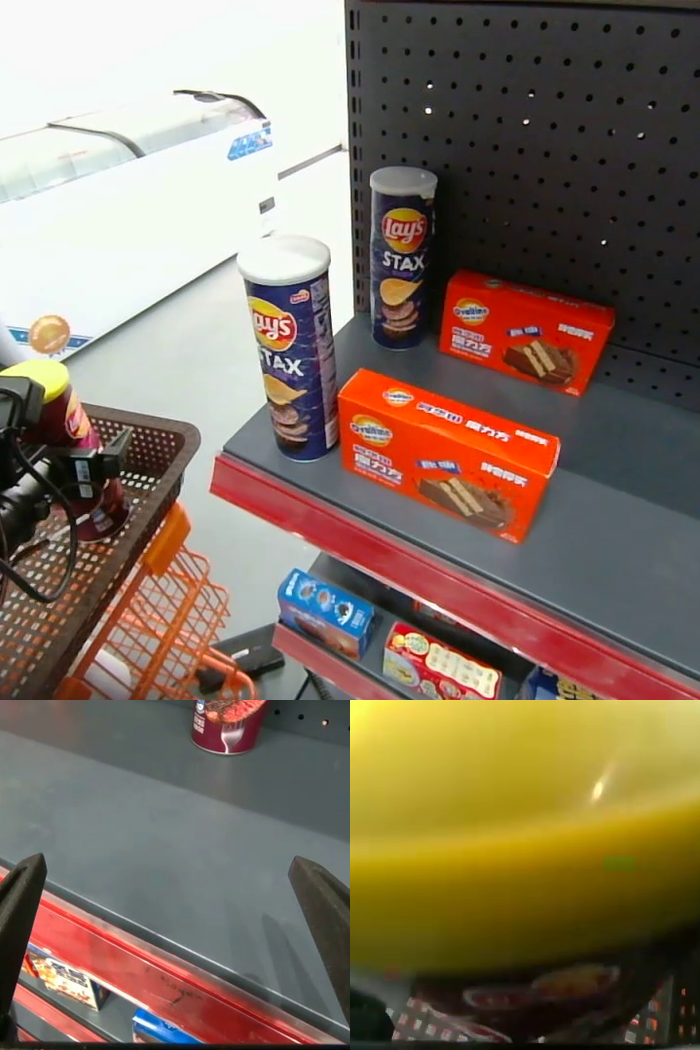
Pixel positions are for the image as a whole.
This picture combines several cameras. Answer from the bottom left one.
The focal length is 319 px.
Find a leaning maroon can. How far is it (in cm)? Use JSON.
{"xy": [227, 724], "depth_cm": 33.6}
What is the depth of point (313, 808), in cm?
29.1
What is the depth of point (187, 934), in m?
0.20
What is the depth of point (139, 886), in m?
0.23
